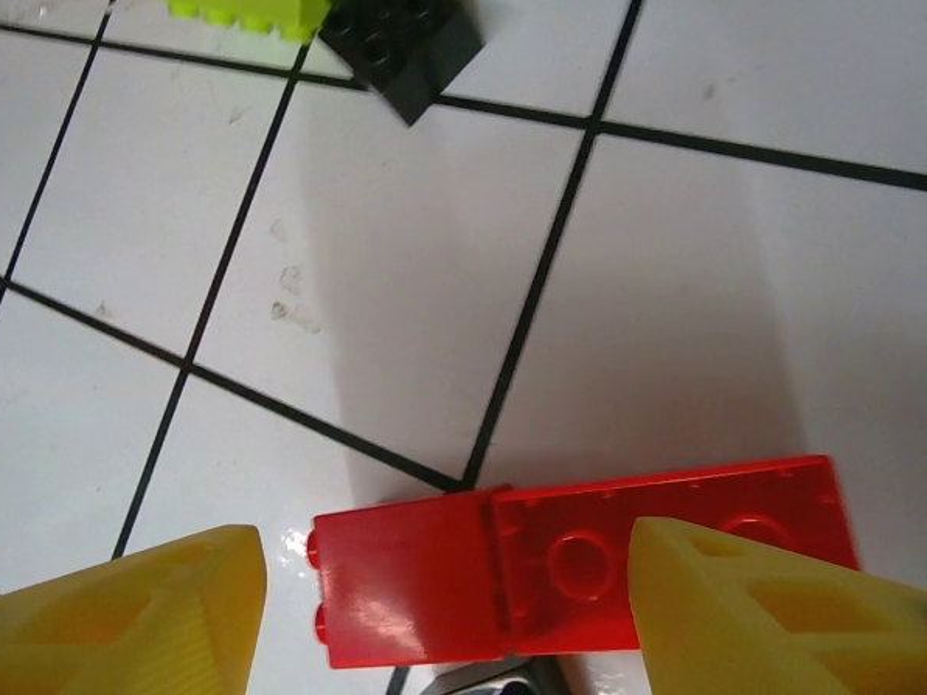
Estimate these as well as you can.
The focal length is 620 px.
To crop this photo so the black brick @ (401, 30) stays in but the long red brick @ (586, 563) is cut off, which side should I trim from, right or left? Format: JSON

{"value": "right"}

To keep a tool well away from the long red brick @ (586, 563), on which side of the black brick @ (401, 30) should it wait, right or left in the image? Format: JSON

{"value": "left"}

